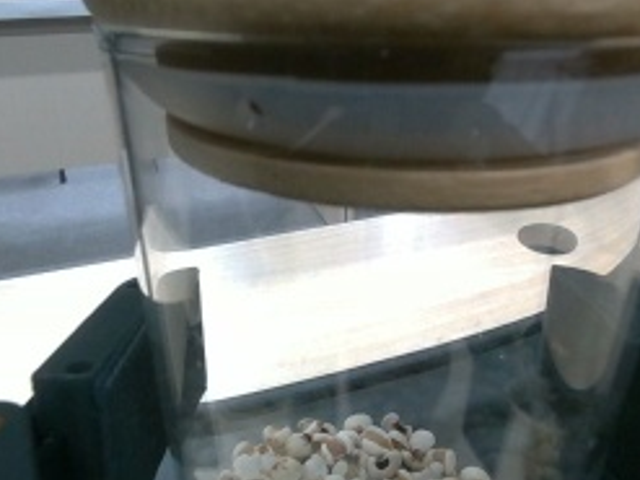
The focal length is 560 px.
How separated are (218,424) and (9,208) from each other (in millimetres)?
2353

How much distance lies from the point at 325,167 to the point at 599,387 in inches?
1.78

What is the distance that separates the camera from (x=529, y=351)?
0.06 metres

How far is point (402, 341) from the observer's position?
0.185 ft

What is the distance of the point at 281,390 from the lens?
0.06 meters

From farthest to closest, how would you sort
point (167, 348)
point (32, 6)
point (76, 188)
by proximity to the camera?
1. point (76, 188)
2. point (32, 6)
3. point (167, 348)

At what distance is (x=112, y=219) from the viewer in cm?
203.7

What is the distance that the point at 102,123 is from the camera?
1540 millimetres

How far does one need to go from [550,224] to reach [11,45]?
1617mm

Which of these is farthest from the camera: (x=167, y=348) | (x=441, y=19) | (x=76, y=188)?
(x=76, y=188)

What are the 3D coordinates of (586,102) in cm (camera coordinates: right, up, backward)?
(2.2, 1.1, -4.7)

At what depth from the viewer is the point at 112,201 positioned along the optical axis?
220.3 centimetres

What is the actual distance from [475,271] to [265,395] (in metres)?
0.03

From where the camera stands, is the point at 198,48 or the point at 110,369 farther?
the point at 110,369

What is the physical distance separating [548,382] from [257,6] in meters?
0.05

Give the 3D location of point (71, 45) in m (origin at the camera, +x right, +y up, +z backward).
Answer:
(-0.632, 0.494, -1.441)

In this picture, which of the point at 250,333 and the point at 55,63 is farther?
the point at 55,63

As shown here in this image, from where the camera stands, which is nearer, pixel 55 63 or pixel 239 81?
pixel 239 81

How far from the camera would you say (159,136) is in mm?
56

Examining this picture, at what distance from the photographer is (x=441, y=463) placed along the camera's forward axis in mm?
63

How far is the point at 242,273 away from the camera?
57mm

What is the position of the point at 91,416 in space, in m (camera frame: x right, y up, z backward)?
(-0.028, -0.021, -0.067)
